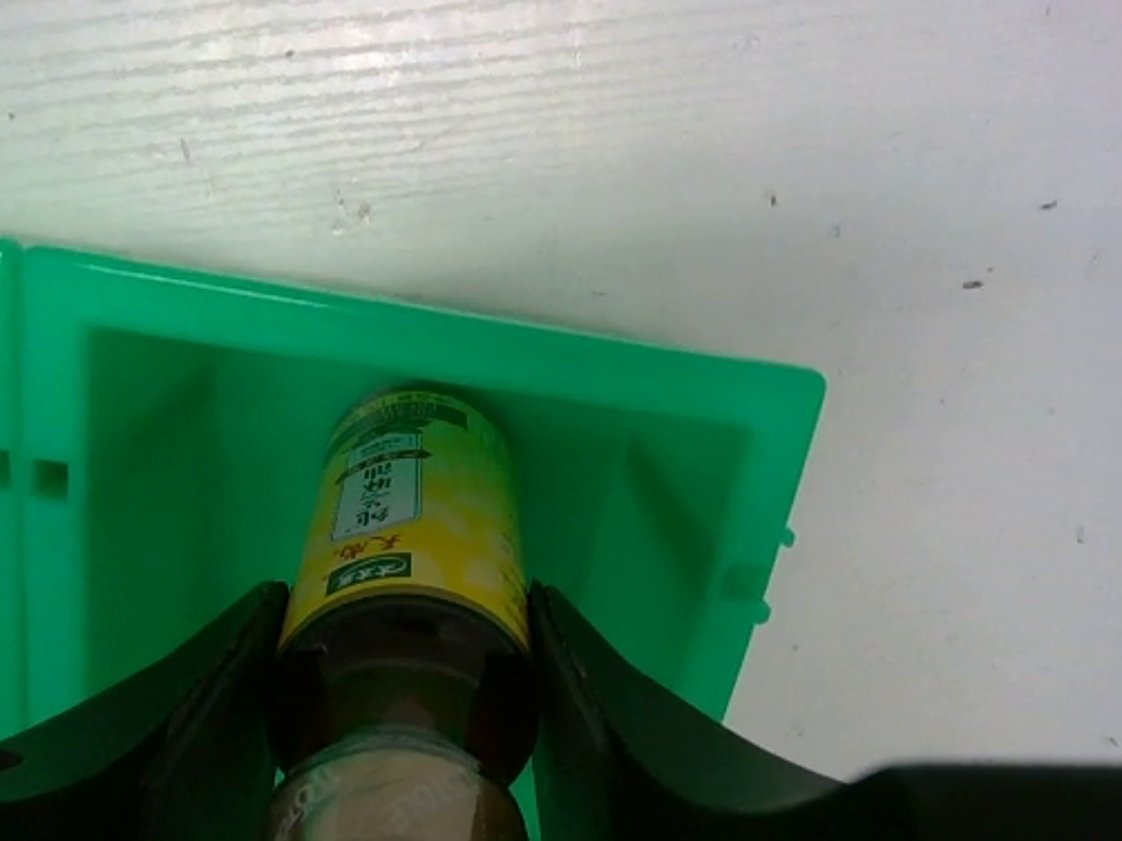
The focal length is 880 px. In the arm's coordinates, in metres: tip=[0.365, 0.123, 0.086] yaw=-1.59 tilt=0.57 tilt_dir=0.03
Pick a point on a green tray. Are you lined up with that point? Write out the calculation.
Green tray: pixel (16, 461)
Where the gripper would land: (432, 487)
Offset right in the image ≈ -0.061 m
Offset up in the image ≈ 0.027 m
Image right, in the arm's axes = (cos(yaw), sin(yaw)) = (cos(-1.59), sin(-1.59)) = (-0.019, -1.000)
Image up, in the arm's axes = (-sin(yaw), cos(yaw)) = (1.000, -0.019)
Move = offset right · image right + offset up · image up = -0.061 · (-0.019, -1.000) + 0.027 · (1.000, -0.019) = (0.028, 0.060) m
New position = tip + move = (0.365, 0.123) + (0.028, 0.060) = (0.393, 0.183) m
Distance to move = √(0.028² + 0.060²) = 0.066 m
Lined up (within 0.02 m)? 0.066 ≥ 0.02, so no
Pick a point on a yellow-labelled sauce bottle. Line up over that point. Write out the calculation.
Yellow-labelled sauce bottle: pixel (405, 629)
Where the gripper would land: (432, 487)
Offset right in the image ≈ 0.002 m
Offset up in the image ≈ 0.013 m (measured parallel to the ground, though from here the point appears below the landing spot)
Image right, in the arm's axes = (cos(yaw), sin(yaw)) = (cos(-1.59), sin(-1.59)) = (-0.019, -1.000)
Image up, in the arm's axes = (-sin(yaw), cos(yaw)) = (1.000, -0.019)
Move = offset right · image right + offset up · image up = 0.002 · (-0.019, -1.000) + 0.013 · (1.000, -0.019) = (0.013, -0.002) m
New position = tip + move = (0.365, 0.123) + (0.013, -0.002) = (0.378, 0.121) m
Distance to move = √(0.013² + (-0.002)²) = 0.013 m
Already lined up (within 0.02 m)? 0.013 < 0.02, so yes
